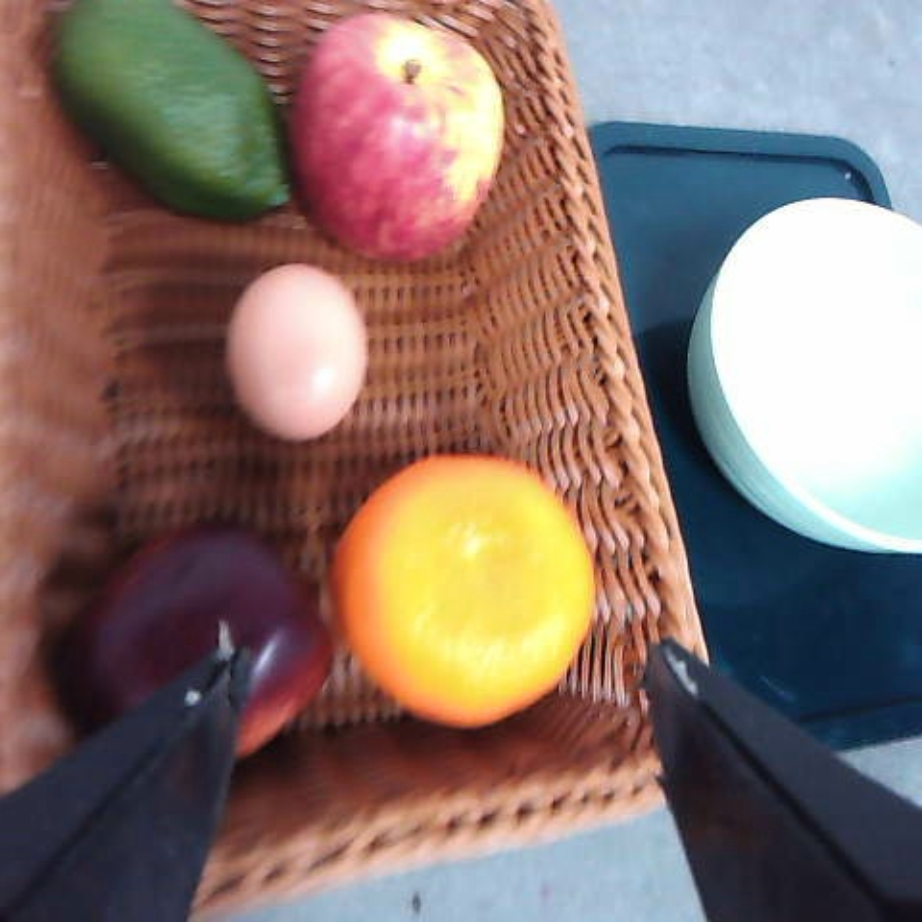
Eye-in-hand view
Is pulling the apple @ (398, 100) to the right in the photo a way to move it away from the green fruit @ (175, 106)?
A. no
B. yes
B.
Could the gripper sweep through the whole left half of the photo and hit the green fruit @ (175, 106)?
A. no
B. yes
B.
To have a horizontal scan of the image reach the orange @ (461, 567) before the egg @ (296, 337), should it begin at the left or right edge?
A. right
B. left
A.
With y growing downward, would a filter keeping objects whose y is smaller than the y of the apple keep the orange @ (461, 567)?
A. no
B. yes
A.
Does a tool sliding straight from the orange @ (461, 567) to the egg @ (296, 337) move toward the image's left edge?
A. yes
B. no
A.
